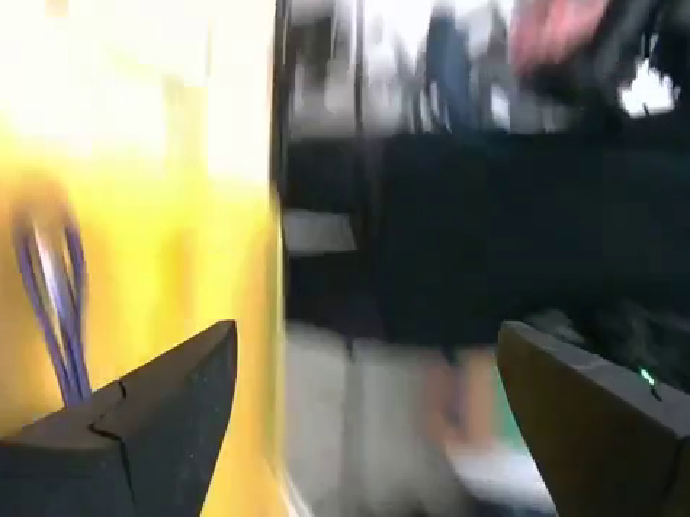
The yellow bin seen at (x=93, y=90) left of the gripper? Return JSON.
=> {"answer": true}
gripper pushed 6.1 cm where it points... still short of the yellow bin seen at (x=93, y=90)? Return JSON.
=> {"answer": true}
